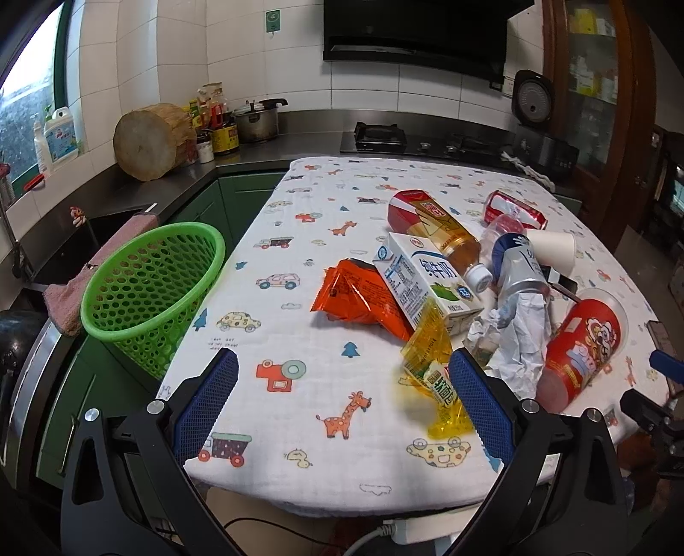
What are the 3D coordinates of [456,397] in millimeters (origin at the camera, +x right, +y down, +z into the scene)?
(76, 82, 153)

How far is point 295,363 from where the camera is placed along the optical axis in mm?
228

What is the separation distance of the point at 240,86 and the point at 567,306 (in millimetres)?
1509

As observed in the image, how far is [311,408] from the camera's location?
19.5cm

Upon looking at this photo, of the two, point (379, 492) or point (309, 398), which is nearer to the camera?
point (379, 492)

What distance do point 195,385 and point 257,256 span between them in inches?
11.55

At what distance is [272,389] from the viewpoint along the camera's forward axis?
0.206 meters

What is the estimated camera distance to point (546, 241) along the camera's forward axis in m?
0.291

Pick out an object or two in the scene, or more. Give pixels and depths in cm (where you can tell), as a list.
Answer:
- yellow transparent snack wrapper (432, 368)
- green perforated plastic basket (150, 287): 42.8 cm

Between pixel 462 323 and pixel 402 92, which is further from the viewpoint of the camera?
pixel 402 92

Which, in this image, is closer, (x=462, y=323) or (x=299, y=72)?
(x=462, y=323)

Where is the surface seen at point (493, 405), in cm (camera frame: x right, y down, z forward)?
(4.9, 4.2, 6.9)

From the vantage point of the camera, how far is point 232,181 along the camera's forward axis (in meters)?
0.839

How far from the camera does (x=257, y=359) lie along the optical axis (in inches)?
9.05

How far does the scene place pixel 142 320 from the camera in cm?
40.7

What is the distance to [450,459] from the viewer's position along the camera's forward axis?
0.154 meters

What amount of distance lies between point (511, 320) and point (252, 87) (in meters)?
1.432

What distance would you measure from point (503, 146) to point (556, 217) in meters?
0.956
